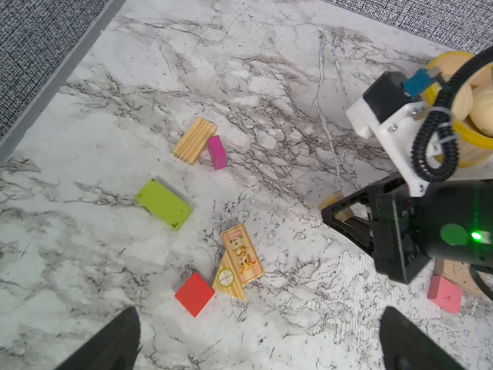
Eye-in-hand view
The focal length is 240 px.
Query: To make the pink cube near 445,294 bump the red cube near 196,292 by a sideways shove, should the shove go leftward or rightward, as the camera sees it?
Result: leftward
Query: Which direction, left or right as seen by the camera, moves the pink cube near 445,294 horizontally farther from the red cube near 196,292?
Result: right
